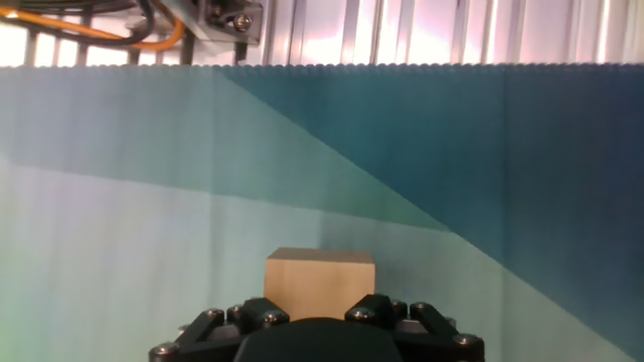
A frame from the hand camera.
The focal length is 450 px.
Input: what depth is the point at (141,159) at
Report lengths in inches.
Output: Approximately 13.5 inches.
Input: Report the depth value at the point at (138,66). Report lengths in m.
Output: The camera is 0.345 meters from the point at (138,66).
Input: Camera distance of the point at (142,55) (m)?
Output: Maybe 0.346 meters.
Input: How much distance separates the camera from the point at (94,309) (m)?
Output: I'd estimate 0.343 meters.
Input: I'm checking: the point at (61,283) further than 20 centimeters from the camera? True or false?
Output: True
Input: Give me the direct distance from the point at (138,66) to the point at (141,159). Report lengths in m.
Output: About 0.070 meters apart.
